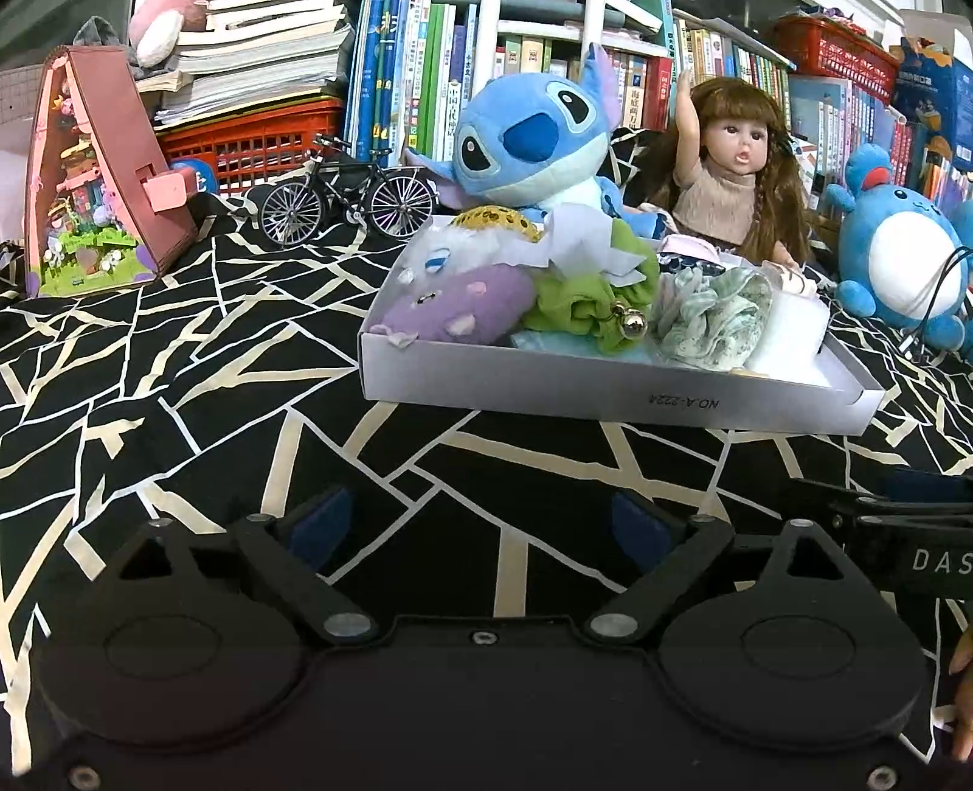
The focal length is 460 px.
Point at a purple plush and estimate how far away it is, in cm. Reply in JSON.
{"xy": [478, 306], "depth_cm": 19.5}
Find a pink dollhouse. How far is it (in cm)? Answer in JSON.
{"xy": [109, 245], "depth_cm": 29.2}
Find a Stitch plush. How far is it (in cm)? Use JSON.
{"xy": [532, 138], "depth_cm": 32.8}
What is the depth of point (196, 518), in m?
0.138
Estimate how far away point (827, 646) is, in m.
0.043
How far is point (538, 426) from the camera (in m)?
0.201
